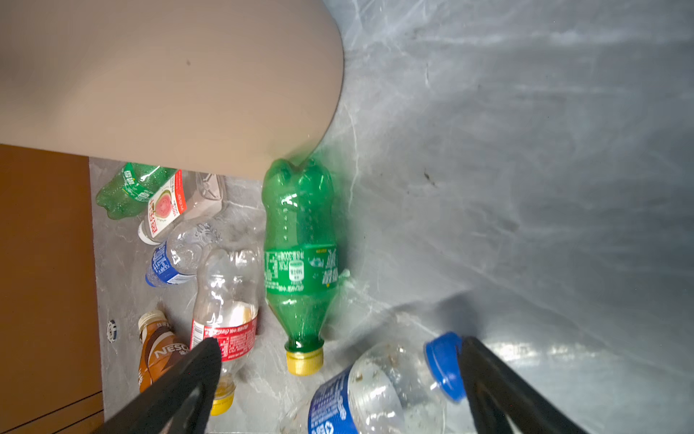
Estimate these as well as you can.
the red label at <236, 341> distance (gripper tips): 18.6 cm
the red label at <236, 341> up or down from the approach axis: down
